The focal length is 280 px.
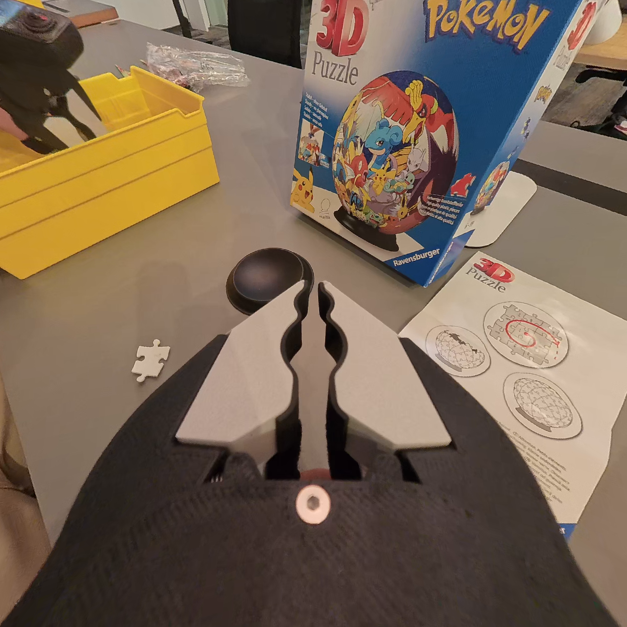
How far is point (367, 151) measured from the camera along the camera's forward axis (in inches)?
9.72

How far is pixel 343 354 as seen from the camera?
0.293 ft

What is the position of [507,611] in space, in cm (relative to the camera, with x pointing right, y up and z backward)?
(2.7, -4.1, -3.9)

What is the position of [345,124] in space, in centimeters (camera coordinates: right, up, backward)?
(2.8, 16.9, -25.1)

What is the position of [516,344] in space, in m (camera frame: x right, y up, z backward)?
(0.169, -0.025, -0.236)

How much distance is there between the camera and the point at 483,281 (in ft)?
0.901

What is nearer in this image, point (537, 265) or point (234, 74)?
point (537, 265)

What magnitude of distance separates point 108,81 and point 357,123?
41.1cm

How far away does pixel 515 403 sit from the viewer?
8.15 inches

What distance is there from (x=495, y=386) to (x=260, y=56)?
1393 millimetres

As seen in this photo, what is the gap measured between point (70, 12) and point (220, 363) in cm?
201.1

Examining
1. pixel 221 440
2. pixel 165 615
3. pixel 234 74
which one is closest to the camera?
pixel 165 615

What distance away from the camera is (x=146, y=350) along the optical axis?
0.252m

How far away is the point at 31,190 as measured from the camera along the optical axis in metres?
0.269

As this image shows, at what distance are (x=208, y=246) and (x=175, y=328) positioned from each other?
0.114 m

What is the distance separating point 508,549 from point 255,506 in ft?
0.137

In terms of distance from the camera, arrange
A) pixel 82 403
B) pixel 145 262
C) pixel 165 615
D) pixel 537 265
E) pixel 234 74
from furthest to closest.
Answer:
pixel 234 74 > pixel 145 262 > pixel 537 265 > pixel 82 403 > pixel 165 615

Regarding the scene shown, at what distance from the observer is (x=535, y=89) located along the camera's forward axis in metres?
0.163

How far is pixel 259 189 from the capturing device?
0.394 metres

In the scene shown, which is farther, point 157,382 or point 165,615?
point 157,382

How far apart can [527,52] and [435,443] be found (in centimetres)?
21.8

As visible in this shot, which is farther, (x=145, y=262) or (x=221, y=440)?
(x=145, y=262)

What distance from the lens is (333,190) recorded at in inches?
11.35
